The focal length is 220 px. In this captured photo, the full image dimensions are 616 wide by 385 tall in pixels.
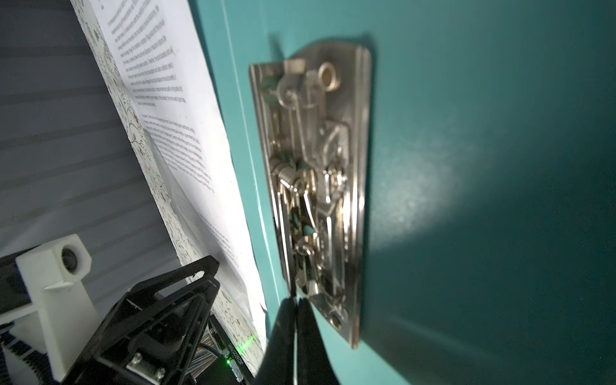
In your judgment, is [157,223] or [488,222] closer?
[488,222]

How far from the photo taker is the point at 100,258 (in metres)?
0.47

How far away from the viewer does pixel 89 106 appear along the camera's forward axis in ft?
1.26

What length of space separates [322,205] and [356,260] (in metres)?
0.02

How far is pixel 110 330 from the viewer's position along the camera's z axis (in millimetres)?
160

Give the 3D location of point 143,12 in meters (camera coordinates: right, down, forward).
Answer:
(-0.084, -0.090, 0.118)

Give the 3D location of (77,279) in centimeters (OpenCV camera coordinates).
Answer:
(-17.1, 6.7, 16.8)

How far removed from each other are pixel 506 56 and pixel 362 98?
0.02 metres

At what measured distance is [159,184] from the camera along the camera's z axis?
32.6 centimetres

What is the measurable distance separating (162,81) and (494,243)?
0.580 feet

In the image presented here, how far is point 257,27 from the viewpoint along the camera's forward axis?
0.203 ft

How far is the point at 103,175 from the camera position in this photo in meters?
0.43

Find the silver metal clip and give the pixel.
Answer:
[316, 167]

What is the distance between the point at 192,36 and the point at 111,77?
0.995ft

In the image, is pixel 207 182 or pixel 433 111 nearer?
pixel 433 111

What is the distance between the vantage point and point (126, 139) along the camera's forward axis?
43.7cm

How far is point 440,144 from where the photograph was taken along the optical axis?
0.04 meters
